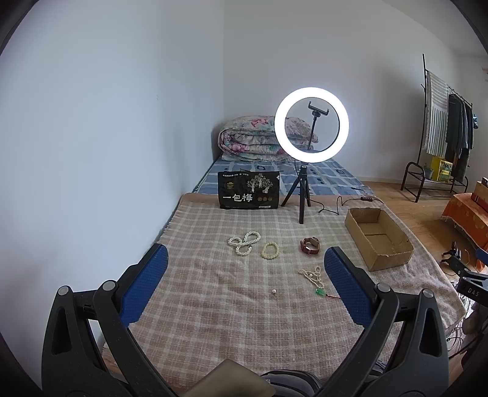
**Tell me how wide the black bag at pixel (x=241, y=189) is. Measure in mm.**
143 mm

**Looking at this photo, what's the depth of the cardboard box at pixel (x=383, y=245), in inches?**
19.1 in

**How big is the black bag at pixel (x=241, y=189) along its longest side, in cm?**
23.5 cm

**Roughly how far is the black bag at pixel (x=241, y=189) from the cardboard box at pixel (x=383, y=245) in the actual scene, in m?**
0.564 m

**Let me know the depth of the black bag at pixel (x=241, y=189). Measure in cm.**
71.4 cm

